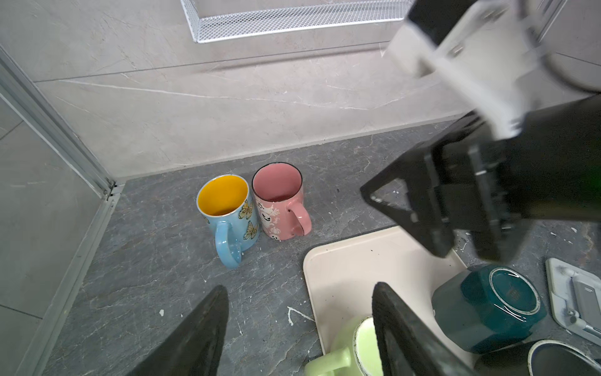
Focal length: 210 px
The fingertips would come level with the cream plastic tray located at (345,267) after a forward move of 20 cm.
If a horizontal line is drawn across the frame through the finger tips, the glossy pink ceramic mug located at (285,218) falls above it.
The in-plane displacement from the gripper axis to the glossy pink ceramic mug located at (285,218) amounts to 2 cm left and 13 cm down.
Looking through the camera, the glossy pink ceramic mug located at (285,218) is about 35 cm away.
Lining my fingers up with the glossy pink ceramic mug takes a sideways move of 2 cm left.
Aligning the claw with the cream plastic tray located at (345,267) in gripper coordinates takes 8 cm right and 21 cm down.
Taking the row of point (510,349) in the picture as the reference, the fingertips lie above it.
